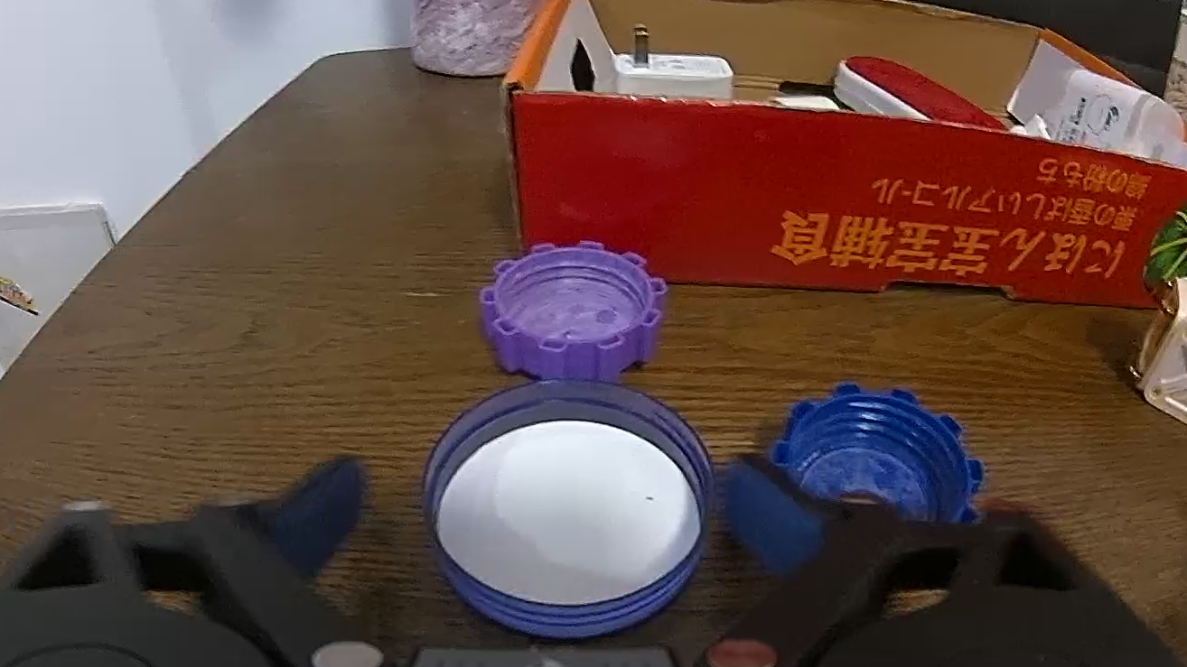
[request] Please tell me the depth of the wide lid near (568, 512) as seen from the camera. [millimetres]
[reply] Approx. 158 mm.
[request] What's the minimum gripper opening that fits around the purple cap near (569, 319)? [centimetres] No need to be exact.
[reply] Approx. 5 cm.
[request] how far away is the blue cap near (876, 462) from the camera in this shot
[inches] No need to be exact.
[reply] Approx. 6 in.
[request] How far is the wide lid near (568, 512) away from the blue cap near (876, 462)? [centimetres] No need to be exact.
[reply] Approx. 8 cm.
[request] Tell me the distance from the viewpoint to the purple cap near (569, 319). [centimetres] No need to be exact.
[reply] Approx. 20 cm.
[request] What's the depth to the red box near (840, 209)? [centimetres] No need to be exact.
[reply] Approx. 20 cm.
